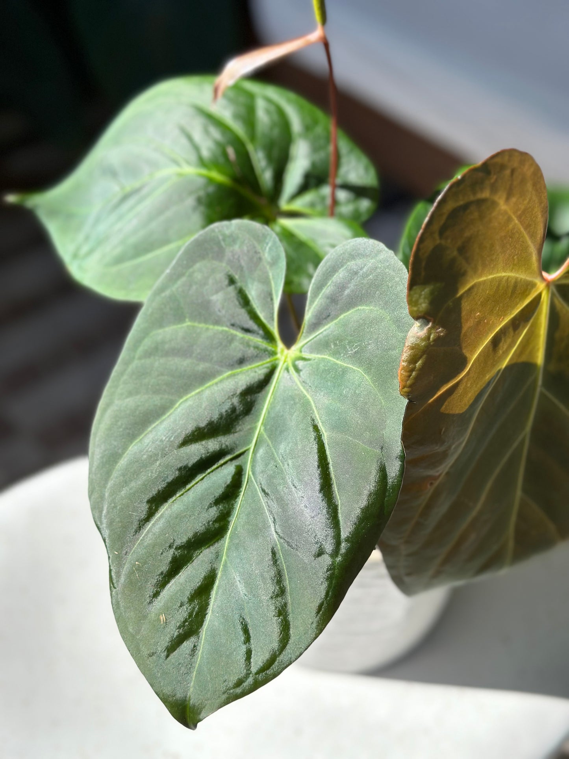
How far should the jaws open to grab the heart-shaped leaf at 246,460? (Unit: centimeters)
11.0 cm

whats closer to the camera the pale green vein at 235,514 or the reddish stem at 332,127
the pale green vein

What depth would a depth sensor at the camera report for the bronze-colored leaf at 262,59? (Unit: centimeters)
48.1 cm

Which sits further from the lens, the white ceramic pot at 375,622 or the heart-shaped leaf at 246,460?
the white ceramic pot

What does the pale green vein at 235,514 measure lengthwise? (Unit: centimeters)
13.2 cm

Quick question, how long is the bronze-colored leaf at 262,59? (Unit: centimeters)
5.0 cm

How far does the heart-shaped leaf at 246,460 extend at its longest? (Unit: centimeters)
17.8 cm

